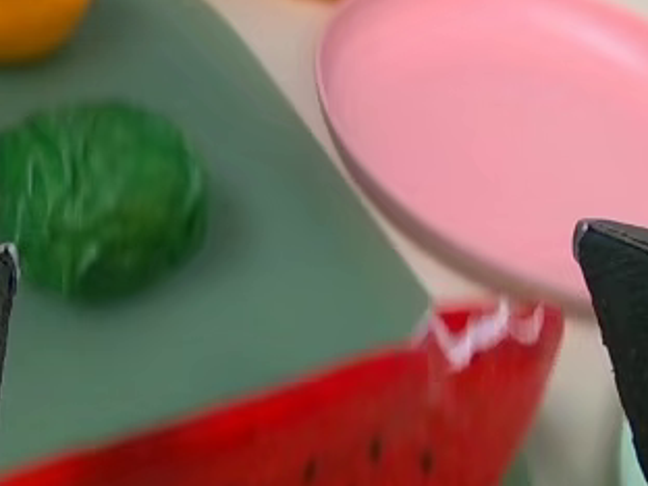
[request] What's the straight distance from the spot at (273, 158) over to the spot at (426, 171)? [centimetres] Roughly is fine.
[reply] 6 cm
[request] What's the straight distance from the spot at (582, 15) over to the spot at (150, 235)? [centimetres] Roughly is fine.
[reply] 28 cm
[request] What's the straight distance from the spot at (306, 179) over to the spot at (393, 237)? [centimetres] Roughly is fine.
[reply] 4 cm
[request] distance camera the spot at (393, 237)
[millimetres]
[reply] 299 mm
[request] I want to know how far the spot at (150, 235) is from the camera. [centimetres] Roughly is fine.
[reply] 22 cm
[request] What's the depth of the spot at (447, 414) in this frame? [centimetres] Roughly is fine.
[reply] 17 cm
